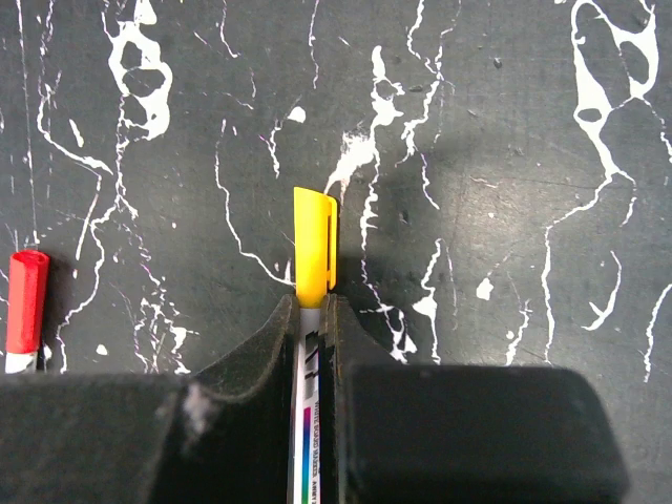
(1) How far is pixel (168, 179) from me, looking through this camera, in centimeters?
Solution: 16 centimeters.
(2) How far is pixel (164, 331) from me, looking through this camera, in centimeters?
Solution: 17 centimeters.
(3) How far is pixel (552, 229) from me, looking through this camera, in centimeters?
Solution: 14 centimeters.
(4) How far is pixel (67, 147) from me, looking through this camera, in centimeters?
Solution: 16 centimeters.
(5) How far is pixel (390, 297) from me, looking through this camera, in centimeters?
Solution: 15 centimeters.
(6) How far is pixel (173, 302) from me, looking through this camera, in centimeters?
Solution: 16 centimeters.
